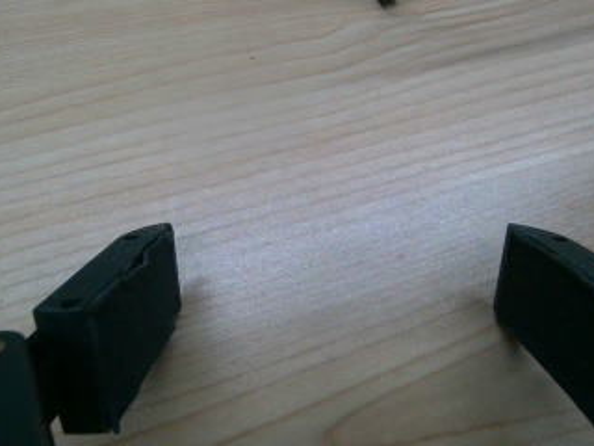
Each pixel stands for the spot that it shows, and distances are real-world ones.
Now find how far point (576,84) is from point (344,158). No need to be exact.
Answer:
About 0.09 metres
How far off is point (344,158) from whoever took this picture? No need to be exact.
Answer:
About 0.13 metres
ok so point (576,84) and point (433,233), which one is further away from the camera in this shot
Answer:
Point (576,84)
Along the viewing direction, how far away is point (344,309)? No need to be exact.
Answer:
About 0.10 metres
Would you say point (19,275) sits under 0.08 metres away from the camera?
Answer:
No
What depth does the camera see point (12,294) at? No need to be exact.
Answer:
About 0.10 metres
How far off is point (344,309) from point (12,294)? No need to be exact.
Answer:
About 0.09 metres
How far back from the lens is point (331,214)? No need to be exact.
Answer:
About 0.12 metres
